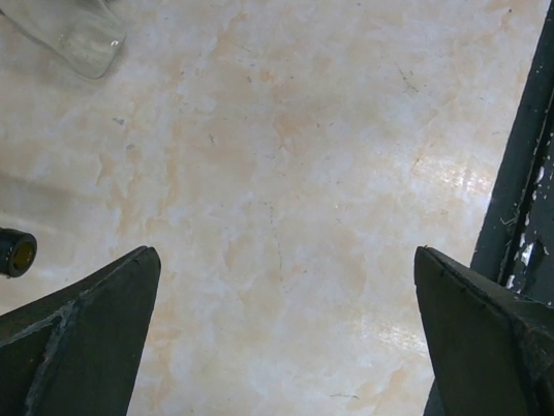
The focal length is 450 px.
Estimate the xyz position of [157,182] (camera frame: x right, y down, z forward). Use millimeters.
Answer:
(-98, -21, 369)

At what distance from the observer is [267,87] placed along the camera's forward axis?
380 mm

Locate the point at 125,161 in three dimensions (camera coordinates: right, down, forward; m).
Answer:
(-0.126, -0.038, 0.374)

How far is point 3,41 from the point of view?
399 mm

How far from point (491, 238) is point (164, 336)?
267mm

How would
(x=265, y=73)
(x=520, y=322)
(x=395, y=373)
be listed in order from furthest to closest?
1. (x=265, y=73)
2. (x=395, y=373)
3. (x=520, y=322)

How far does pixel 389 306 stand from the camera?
34.4cm

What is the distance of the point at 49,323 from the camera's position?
3.29 inches

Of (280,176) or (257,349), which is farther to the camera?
(280,176)

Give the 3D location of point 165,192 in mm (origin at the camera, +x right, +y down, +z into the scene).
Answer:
(-91, -12, 368)

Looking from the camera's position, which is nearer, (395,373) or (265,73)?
(395,373)

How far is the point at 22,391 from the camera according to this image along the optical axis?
73mm

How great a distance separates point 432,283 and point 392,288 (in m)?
0.224

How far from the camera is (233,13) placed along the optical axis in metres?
0.393

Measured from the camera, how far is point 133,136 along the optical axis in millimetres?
377

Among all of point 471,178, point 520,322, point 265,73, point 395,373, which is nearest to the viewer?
point 520,322

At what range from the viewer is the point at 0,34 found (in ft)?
1.314

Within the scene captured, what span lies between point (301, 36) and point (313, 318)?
0.238 metres

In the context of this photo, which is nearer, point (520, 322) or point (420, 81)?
point (520, 322)

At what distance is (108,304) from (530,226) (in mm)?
341

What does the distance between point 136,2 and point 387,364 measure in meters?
0.374

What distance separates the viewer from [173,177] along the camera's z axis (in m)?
0.370

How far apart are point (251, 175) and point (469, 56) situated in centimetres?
21.3
